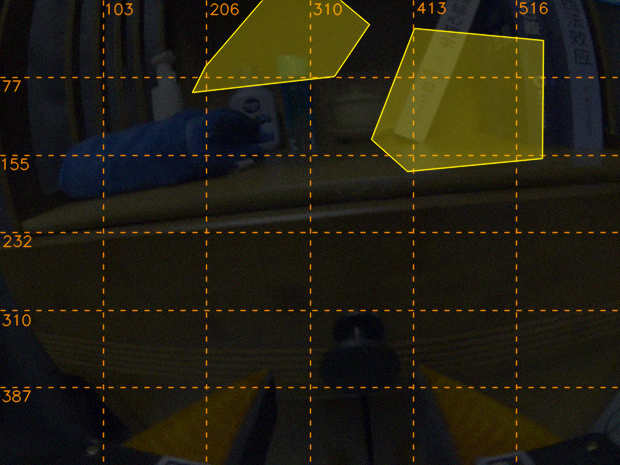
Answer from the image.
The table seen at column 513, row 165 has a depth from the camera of 0.191 metres.
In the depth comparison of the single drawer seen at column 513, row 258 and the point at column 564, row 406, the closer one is the single drawer seen at column 513, row 258.
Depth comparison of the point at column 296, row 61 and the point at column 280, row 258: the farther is the point at column 296, row 61.
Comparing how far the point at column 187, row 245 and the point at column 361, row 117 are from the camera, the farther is the point at column 361, row 117.
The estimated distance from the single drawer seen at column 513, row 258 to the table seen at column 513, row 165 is 0.066 metres.
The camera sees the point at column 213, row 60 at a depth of 0.493 metres.
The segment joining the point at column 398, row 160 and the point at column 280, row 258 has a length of 0.122 metres.
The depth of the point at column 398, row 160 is 0.247 metres.
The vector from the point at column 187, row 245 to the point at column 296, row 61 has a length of 0.340 metres.
